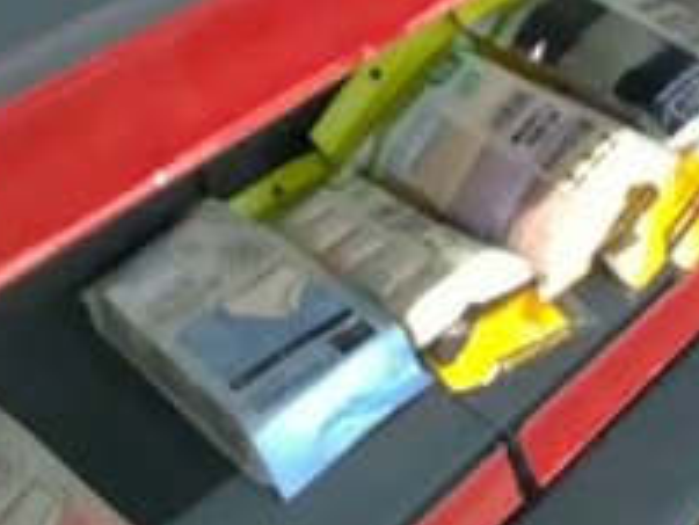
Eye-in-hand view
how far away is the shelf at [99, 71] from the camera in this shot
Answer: 11.3 inches
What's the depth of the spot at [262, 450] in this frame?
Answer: 25.2 inches
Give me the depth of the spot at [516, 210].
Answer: 29.7 inches
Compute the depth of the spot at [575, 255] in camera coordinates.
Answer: 29.3 inches
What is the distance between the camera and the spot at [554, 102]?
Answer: 30.7 inches
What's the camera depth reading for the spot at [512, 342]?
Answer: 28.8 inches
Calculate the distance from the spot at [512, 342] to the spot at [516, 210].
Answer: 3.5 inches
